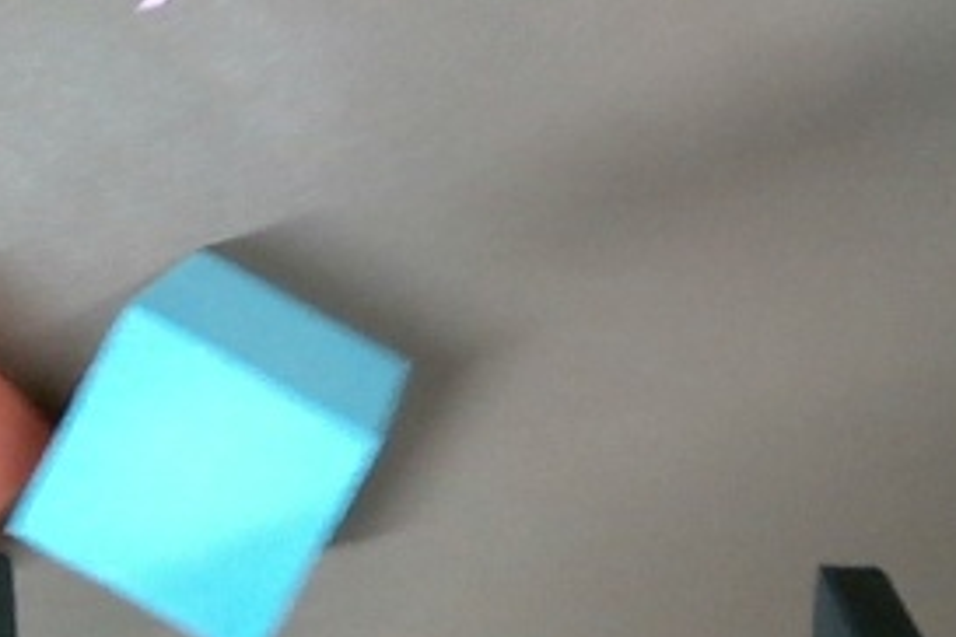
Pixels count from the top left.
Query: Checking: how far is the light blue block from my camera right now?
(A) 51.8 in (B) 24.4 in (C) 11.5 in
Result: C
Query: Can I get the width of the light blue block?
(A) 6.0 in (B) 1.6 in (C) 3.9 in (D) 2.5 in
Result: D
